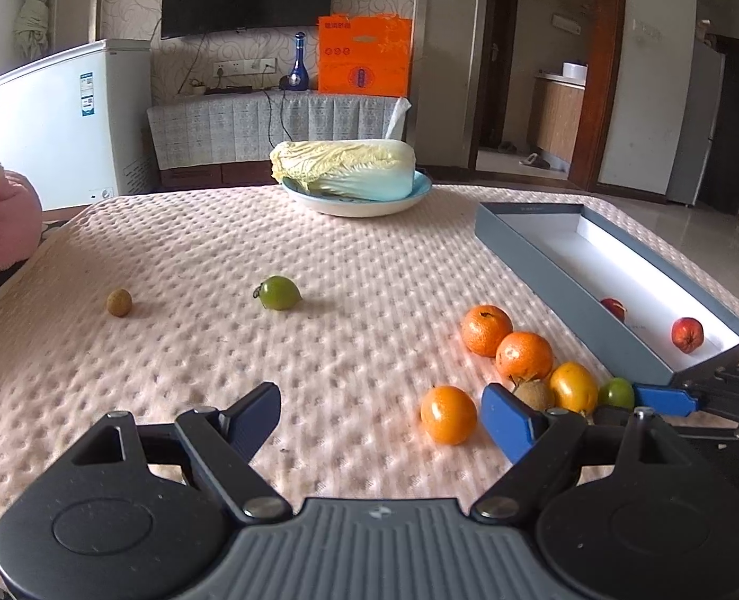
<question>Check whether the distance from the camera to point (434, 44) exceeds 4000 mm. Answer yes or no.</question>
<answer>no</answer>
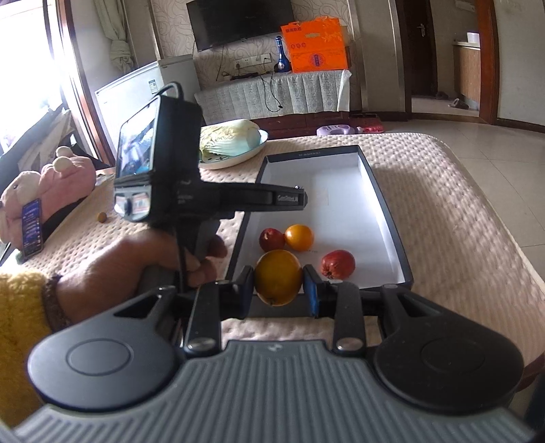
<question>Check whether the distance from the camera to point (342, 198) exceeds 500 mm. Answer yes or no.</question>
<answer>no</answer>
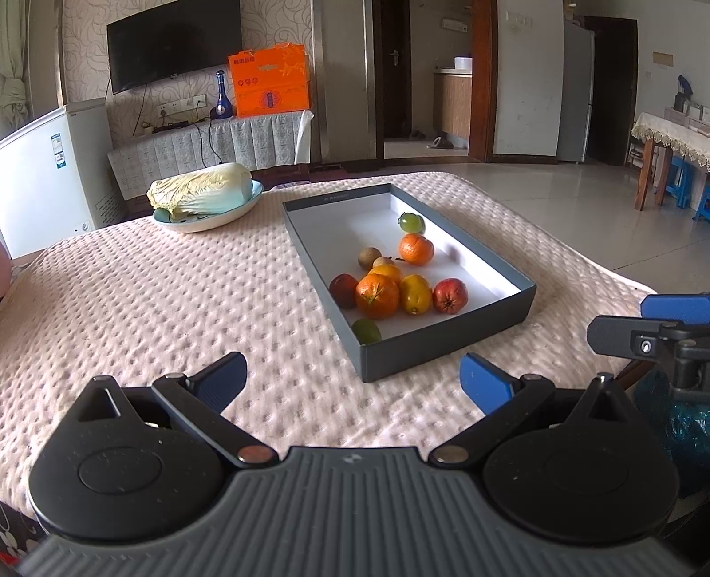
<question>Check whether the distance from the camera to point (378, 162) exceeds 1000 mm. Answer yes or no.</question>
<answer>yes</answer>
